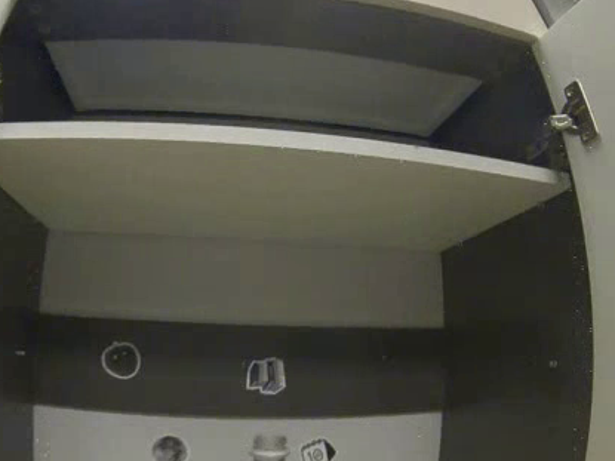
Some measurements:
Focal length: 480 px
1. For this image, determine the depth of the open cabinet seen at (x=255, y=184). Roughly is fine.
14 inches.
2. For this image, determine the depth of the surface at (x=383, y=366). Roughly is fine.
19 inches.
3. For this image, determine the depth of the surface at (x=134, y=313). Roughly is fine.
18 inches.
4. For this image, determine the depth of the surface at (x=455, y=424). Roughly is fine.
18 inches.
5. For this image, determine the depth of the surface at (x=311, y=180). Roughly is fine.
14 inches.
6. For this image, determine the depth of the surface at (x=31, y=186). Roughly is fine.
13 inches.
